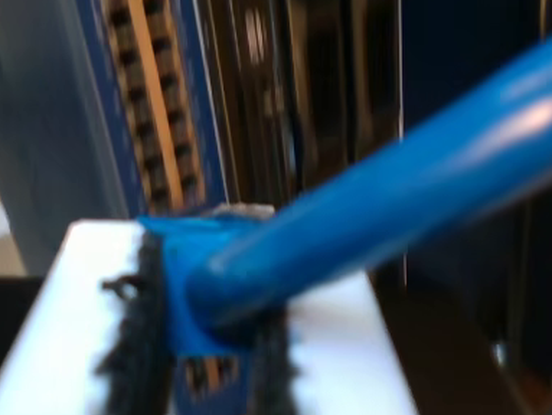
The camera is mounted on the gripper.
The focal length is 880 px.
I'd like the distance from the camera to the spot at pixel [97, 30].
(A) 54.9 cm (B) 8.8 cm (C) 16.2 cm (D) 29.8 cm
(D)
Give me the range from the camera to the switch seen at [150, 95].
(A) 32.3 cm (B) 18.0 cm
(A)
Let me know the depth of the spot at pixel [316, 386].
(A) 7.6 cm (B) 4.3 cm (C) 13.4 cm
(A)
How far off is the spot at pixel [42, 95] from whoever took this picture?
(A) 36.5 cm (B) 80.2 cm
(A)
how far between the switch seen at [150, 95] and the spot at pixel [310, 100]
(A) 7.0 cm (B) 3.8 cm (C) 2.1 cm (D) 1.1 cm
(A)
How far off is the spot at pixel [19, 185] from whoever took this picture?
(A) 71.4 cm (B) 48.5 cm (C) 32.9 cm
(B)
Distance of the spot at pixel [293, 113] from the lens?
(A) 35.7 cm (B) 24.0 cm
(A)
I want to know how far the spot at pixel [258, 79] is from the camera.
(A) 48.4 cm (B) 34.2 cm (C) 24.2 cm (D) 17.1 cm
(B)
